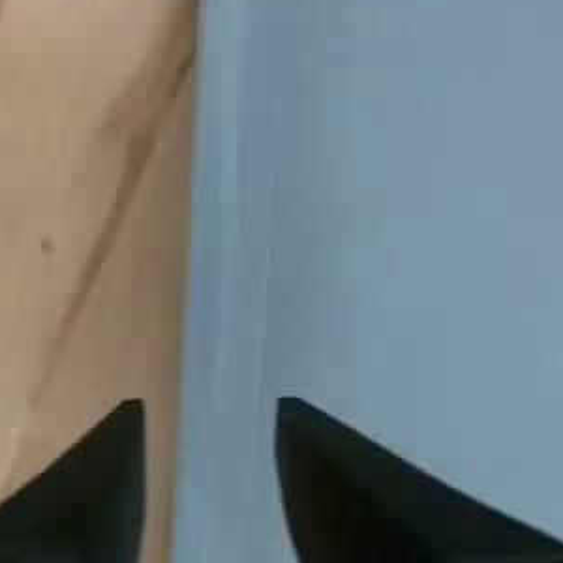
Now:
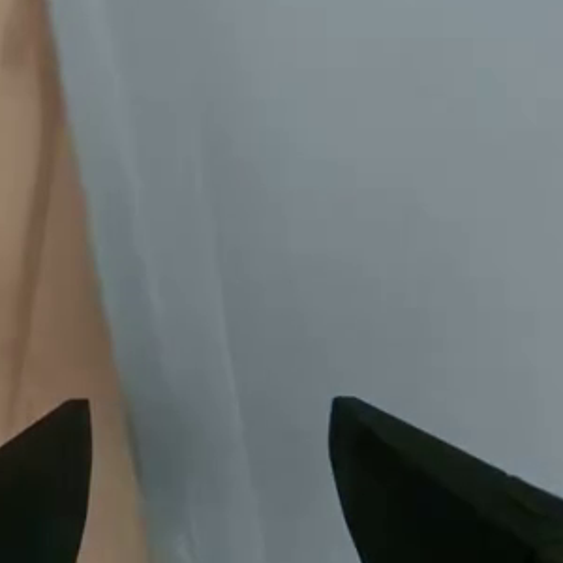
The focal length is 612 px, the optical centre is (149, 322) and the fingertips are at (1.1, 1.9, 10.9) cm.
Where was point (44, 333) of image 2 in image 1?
[81, 336]
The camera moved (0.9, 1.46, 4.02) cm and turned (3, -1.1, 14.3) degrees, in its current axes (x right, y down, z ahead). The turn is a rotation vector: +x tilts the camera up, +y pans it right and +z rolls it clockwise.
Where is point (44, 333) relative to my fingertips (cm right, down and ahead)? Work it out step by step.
In image 1: (81, 336)
Lens distortion: small
Without the rotation = (81, 336) rotated by (-3, 1.1, -14.3) degrees = (102, 383)
Disparity in x = 102 - 44 = 58 px
Pixels from centre = 102 - 149 = -47 px
Depth = (focal length * move right - pixels from centre * move ahead) / disparity = (612 * 0.9 - (-47) * 4.02) / 58 = (550.8 - (-188.94)) / 58 = 739.74 / 58 = 12.8 cm
Right of the camera = (x - centre x) * depth / focal length = (44 - 149) * 12.8 / 612 = -2.2 cm
Down from the camera = (y - centre y) * depth / focal length = (333 - 322) * 12.8 / 612 = 0.2 cm
Offset = (right, down, depth) - fingertips = (-2.2, 0.2, 12.8) - (1.1, 1.9, 10.9) = (-3.3, -1.7, 1.9) cm
Is that point where the fingertips would close? no
